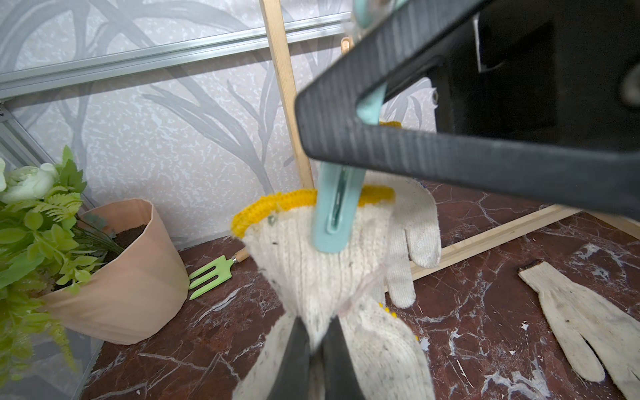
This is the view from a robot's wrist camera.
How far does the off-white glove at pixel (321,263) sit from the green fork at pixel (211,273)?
0.490 metres
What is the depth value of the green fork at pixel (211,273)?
0.497 metres
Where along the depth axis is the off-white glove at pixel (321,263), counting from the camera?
0.090 metres
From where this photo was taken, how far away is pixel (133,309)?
0.355 metres
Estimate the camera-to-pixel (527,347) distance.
0.323 metres
